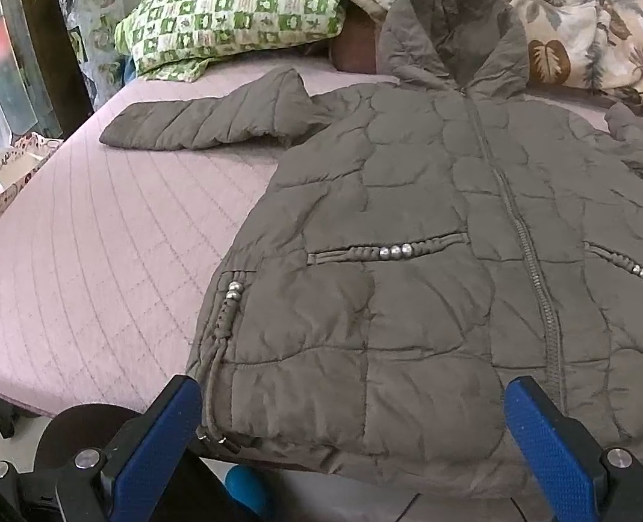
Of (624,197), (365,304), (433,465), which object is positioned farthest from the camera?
(624,197)

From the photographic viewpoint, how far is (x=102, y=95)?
2.982 ft

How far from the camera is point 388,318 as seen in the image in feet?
0.837

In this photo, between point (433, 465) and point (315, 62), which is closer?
point (433, 465)

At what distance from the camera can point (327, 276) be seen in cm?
28.1

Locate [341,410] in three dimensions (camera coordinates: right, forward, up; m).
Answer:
(0.011, 0.217, -0.093)

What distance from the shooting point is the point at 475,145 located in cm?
43.9

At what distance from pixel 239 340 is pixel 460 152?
34.2 cm

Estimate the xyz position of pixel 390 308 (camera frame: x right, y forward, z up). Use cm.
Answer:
(4.9, 26.0, -3.4)

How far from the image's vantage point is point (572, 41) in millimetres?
573

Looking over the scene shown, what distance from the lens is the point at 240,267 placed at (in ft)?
1.003

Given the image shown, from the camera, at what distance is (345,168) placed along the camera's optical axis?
392 mm

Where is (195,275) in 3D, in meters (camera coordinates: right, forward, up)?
(-0.119, 0.335, -0.013)

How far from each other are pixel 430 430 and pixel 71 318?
1.126 feet

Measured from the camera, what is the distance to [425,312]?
255mm

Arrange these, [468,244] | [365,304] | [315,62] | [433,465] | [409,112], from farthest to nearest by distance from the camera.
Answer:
[315,62] → [409,112] → [468,244] → [365,304] → [433,465]

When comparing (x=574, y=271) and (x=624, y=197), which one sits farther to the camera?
(x=624, y=197)

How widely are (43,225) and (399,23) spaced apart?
2.137 feet

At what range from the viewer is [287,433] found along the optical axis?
216 millimetres

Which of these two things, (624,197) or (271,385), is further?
(624,197)

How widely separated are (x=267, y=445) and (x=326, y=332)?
90mm

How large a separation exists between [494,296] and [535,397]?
18.7 cm

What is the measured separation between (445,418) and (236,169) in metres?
0.378
